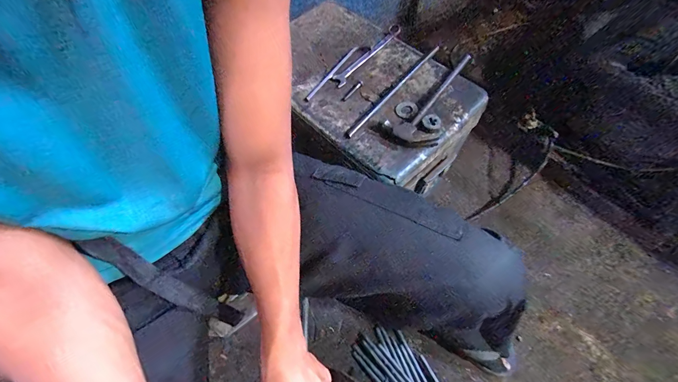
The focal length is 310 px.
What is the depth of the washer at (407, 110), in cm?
63.6
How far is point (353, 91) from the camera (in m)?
0.654
